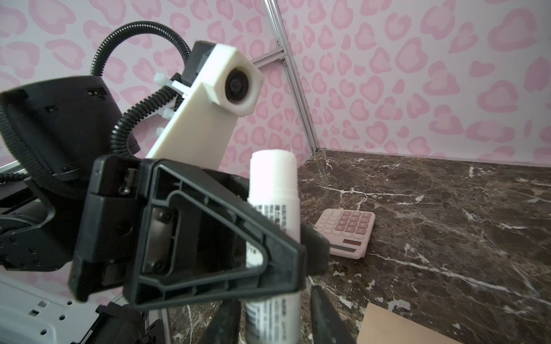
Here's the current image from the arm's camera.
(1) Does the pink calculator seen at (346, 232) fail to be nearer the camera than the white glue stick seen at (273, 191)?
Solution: yes
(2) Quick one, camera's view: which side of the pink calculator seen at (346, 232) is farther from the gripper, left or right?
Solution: right
